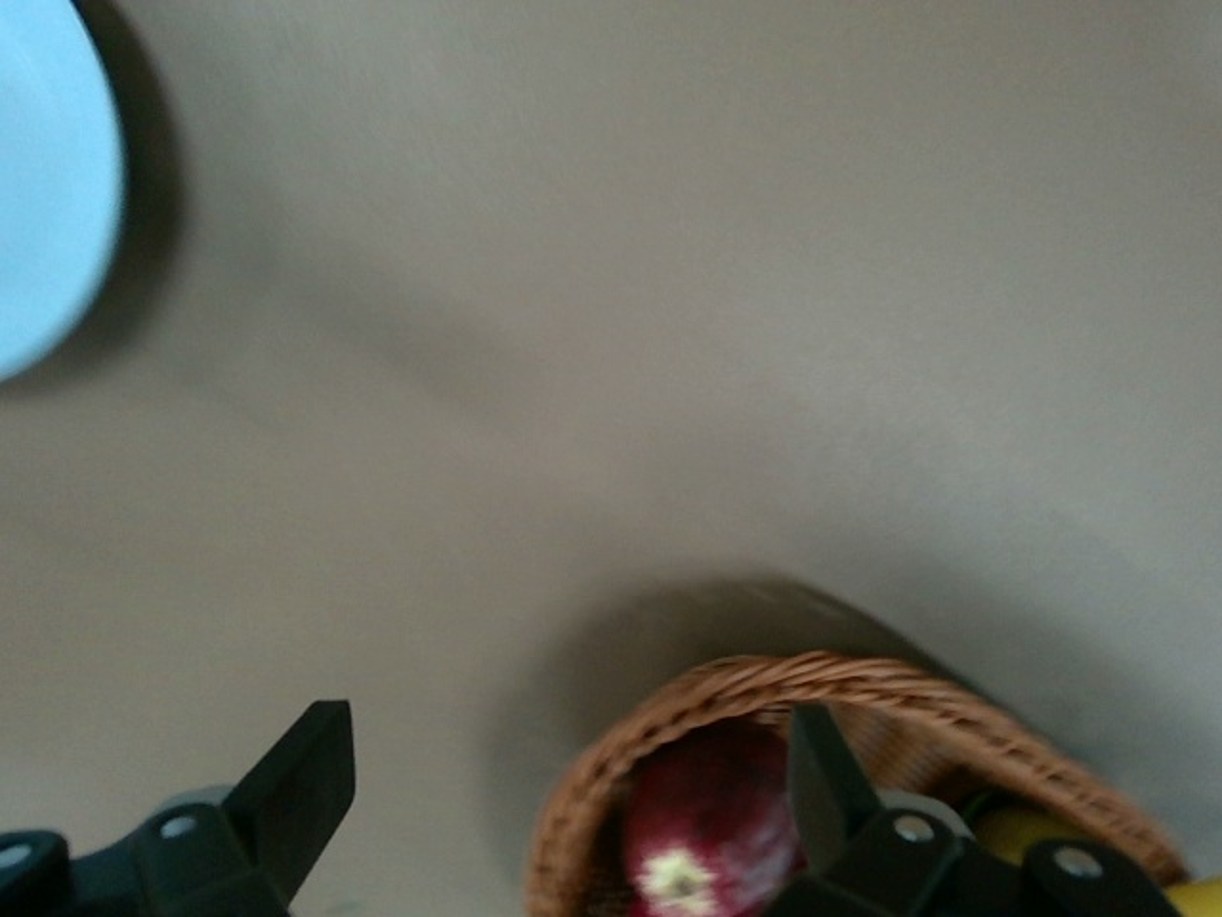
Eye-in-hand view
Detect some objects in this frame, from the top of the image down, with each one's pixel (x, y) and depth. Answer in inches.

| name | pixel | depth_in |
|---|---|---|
| light blue plate | [60, 134] | 11.3 |
| brown wicker basket | [911, 728] | 13.8 |

